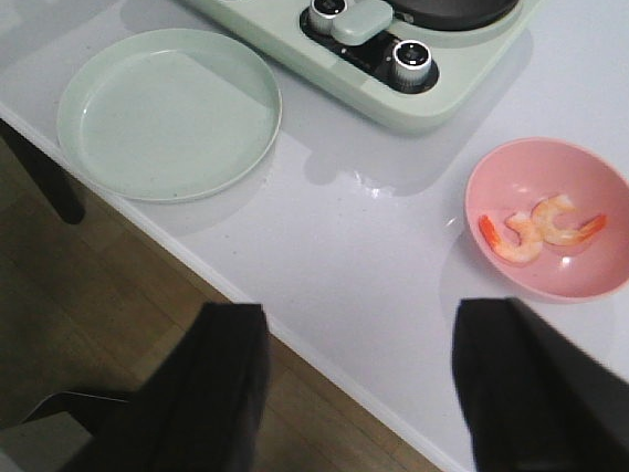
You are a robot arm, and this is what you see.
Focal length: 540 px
the pale green plate seen at x=170, y=115 width estimate: 7.1in.
